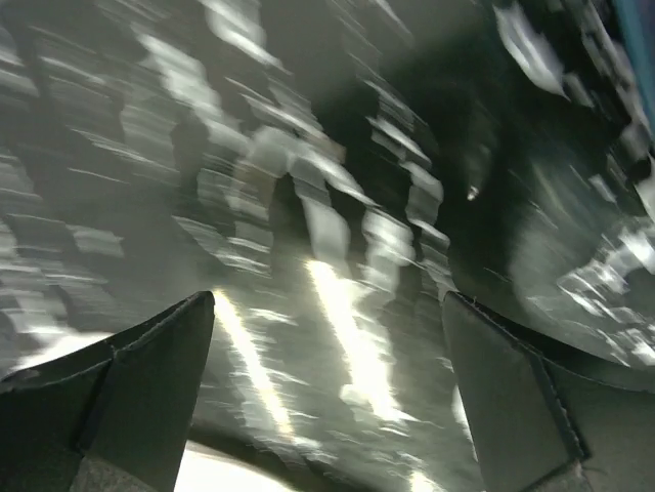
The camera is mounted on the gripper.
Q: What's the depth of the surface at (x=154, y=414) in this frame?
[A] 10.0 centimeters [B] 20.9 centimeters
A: [A] 10.0 centimeters
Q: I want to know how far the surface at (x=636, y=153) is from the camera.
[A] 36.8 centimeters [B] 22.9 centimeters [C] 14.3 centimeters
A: [C] 14.3 centimeters
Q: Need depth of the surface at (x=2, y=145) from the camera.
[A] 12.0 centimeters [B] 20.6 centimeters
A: [B] 20.6 centimeters
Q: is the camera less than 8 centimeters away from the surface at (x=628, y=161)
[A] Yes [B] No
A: [B] No
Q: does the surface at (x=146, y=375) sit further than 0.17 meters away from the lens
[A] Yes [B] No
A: [B] No
